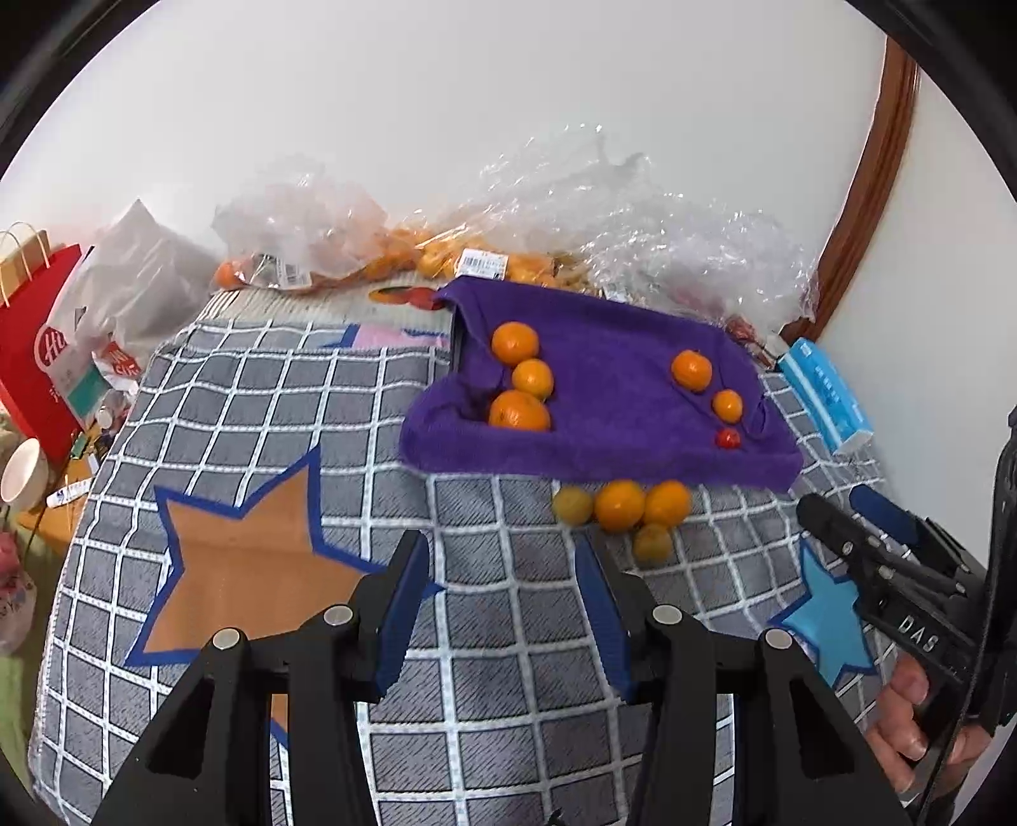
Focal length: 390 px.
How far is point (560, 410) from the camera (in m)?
0.306
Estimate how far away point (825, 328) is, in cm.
54.7
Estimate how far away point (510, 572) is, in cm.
21.4
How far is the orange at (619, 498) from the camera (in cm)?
24.8
